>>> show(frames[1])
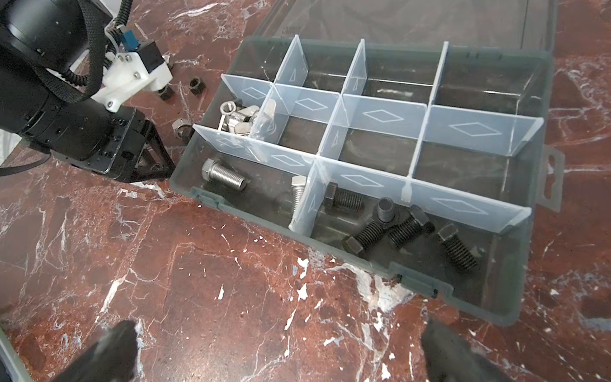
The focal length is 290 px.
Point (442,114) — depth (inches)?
9.6 inches
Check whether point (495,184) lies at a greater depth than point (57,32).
yes
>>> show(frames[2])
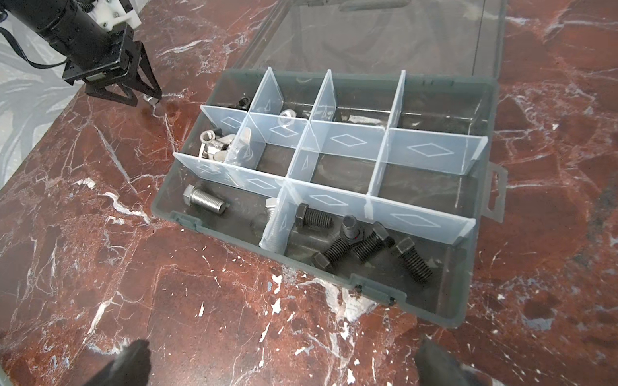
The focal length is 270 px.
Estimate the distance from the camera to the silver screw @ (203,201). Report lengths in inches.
12.0 inches
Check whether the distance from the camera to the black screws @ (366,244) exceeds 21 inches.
no
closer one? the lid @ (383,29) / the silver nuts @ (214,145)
the silver nuts
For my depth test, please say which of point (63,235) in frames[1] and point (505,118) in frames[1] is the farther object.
point (63,235) in frames[1]
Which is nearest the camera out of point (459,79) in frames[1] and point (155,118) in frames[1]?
point (459,79) in frames[1]
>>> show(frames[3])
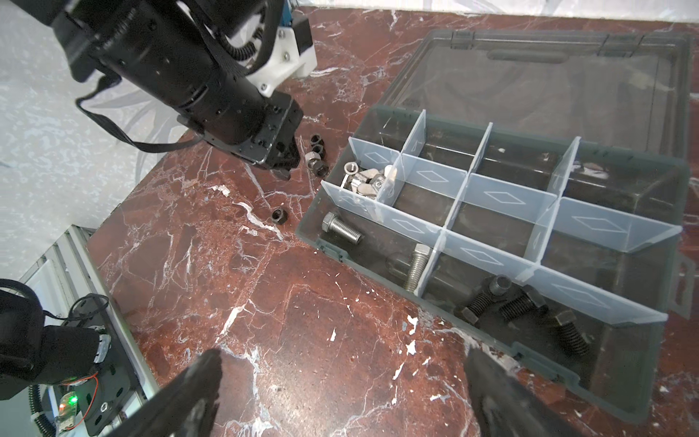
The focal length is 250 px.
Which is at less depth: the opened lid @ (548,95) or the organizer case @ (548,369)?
the organizer case
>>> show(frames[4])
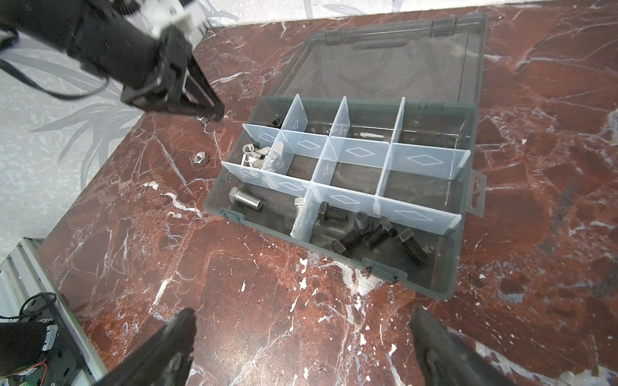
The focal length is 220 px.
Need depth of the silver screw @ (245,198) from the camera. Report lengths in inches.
12.8 inches
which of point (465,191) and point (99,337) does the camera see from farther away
point (99,337)
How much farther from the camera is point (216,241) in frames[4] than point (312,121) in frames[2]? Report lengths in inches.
2.6 inches
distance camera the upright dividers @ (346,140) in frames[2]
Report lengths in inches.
11.0 inches
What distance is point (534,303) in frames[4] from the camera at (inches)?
7.6 inches
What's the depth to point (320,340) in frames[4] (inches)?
9.2 inches
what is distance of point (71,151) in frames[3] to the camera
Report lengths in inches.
19.1 inches
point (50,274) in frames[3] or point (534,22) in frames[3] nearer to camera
point (534,22) in frames[3]
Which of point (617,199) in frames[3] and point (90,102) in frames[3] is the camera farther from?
point (90,102) in frames[3]
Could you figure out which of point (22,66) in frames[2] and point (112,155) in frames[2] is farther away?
point (22,66) in frames[2]
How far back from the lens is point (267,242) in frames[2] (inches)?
9.2 inches
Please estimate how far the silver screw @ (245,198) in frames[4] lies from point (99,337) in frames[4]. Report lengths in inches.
11.8 inches
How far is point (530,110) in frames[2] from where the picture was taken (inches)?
11.1 inches
